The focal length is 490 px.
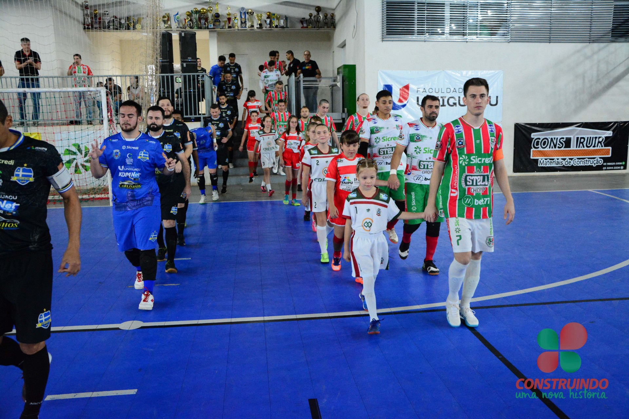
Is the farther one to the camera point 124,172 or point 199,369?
point 124,172

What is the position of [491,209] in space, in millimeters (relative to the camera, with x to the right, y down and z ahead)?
(1532, -4, 4215)

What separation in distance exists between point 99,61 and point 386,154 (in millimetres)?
16313

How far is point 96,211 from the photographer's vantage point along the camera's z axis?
10.5 metres

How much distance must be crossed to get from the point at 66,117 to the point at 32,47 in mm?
4005

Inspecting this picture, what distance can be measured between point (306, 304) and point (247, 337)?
0.93 m

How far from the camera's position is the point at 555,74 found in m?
15.2

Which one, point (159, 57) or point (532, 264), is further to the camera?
point (159, 57)

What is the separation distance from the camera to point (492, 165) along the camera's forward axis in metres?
4.22

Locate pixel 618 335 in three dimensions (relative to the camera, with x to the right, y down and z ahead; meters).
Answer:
(2.61, 1.08, 4.16)

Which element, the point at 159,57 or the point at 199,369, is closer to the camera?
the point at 199,369

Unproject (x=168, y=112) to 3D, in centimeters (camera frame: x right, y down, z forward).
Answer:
(-203, -135, 677)

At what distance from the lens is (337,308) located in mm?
4930

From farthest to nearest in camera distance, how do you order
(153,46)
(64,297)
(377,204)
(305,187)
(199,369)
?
1. (153,46)
2. (305,187)
3. (64,297)
4. (377,204)
5. (199,369)

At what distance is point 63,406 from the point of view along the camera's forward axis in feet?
10.8

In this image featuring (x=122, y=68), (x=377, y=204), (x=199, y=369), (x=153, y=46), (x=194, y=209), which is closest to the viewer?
(x=199, y=369)

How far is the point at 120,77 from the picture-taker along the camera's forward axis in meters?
13.4

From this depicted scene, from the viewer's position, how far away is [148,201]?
4887 millimetres

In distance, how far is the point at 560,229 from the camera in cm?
802

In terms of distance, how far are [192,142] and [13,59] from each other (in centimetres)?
1166

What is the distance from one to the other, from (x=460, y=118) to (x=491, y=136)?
31 cm

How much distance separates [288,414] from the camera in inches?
123

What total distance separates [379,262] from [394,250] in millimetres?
2851
